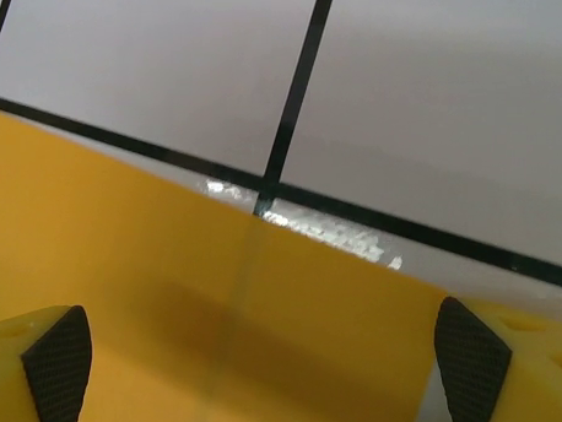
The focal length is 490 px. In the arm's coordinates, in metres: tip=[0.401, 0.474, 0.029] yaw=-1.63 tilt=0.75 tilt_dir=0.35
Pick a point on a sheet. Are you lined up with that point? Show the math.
Sheet: at (103, 281)
Where the gripper would land, going straight down: (283, 319)
Gap right in the image ≈ -0.047 m
Gap up in the image ≈ 0.007 m
Image right, in the arm's axes = (cos(yaw), sin(yaw)) = (cos(-1.63), sin(-1.63)) = (-0.059, -0.998)
Image up, in the arm's axes = (-sin(yaw), cos(yaw)) = (0.998, -0.059)
Move = gap right * image right + gap up * image up = -0.047 * (-0.059, -0.998) + 0.007 * (0.998, -0.059) = (0.010, 0.046) m
New position = tip + move = (0.401, 0.474) + (0.010, 0.046) = (0.411, 0.520) m
Length of the move = sqrt(0.010^2 + 0.046^2) = 0.047 m
Lined up (within 0.02 m)? 0.047 >= 0.02, so no
